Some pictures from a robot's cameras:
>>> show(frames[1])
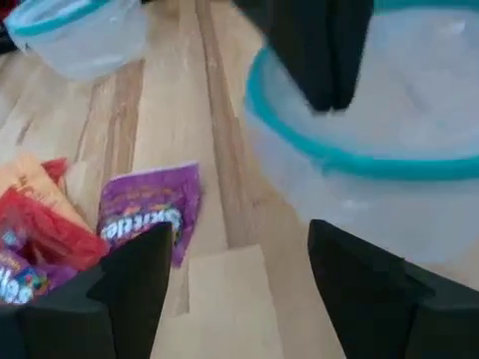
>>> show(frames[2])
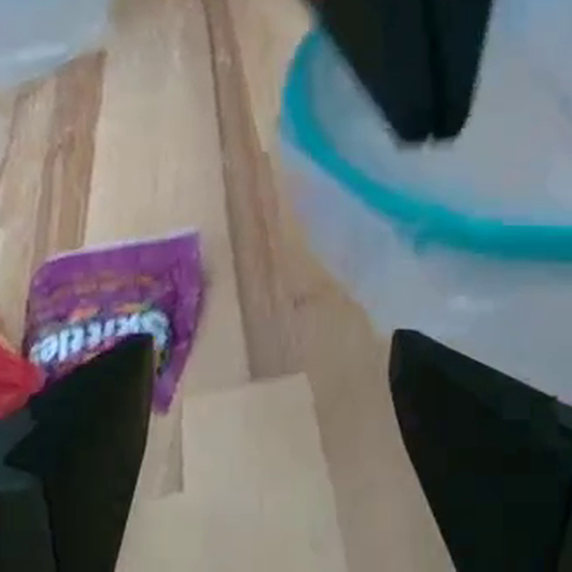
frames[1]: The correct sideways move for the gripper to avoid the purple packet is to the right.
